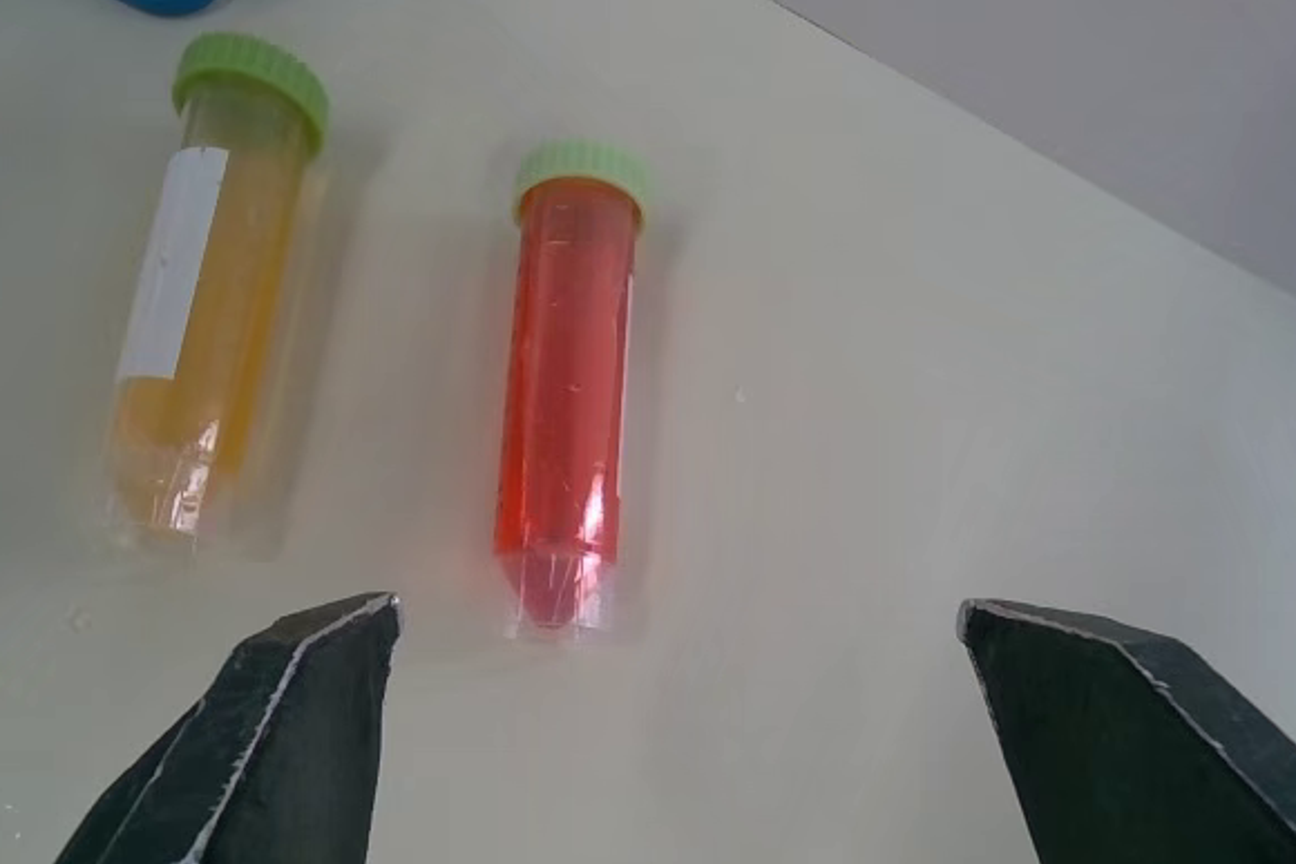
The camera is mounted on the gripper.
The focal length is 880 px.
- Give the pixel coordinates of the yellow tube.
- (213, 289)
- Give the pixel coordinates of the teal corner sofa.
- I'd need a view that shows the teal corner sofa, and this one doesn't.
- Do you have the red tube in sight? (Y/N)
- Y
